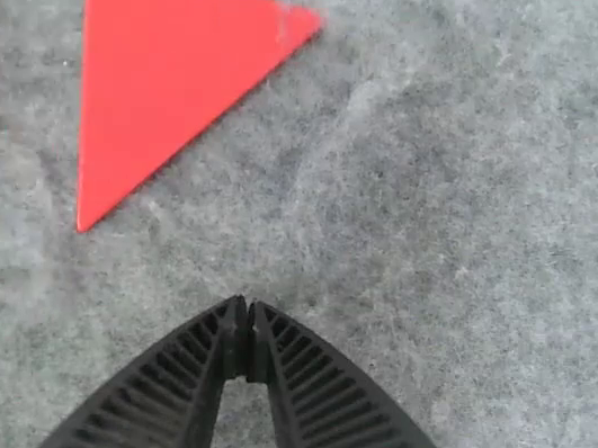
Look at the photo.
Question: Which has the lower depth value, the red triangle seen at <157, 70> or the point at <570, 19>? Reply in plain English.
Answer: That's the red triangle seen at <157, 70>.

Question: Please tell me the depth of the point at <278, 253> as seen from the camera. I need it in cm. A rough figure will do. Reply in plain English.
Answer: Maybe 15 centimeters.

Question: I need to know which is nearer the camera, the point at <237, 326> or the point at <440, 408>. Reply in plain English.
Answer: I'd say the point at <237, 326>.

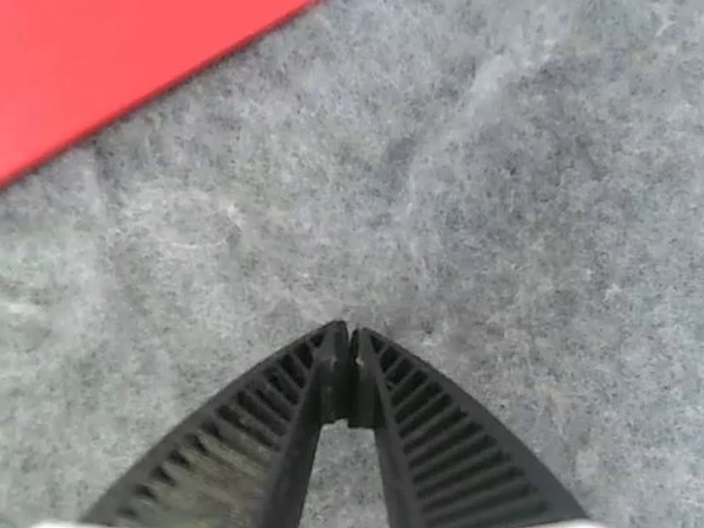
Question: Which has the lower depth value, the red triangle seen at <107, 34> or the point at <599, 38>? Reply in plain English.
Answer: That's the red triangle seen at <107, 34>.

Question: Please tell me the depth of the point at <650, 456> as seen from the camera. I need it in cm. A rough figure will do. Reply in plain English.
Answer: Maybe 15 centimeters.

Question: I need to know which is nearer the camera, the point at <110, 518> or the point at <426, 279>. Reply in plain English.
Answer: I'd say the point at <110, 518>.

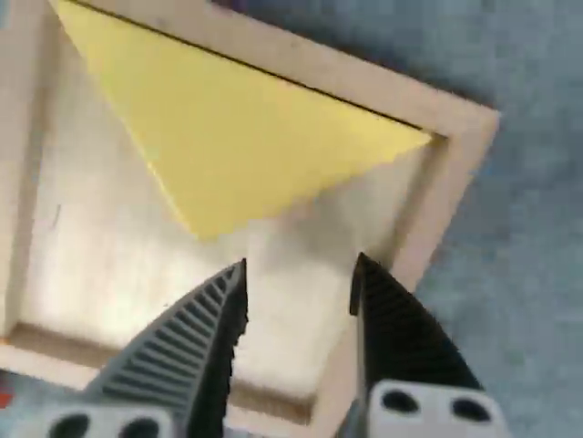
Question: Please tell me the depth of the yellow triangle seen at <228, 137> as seen from the camera. I need it in cm. A rough figure will do. Reply in plain English.
Answer: Maybe 11 centimeters.

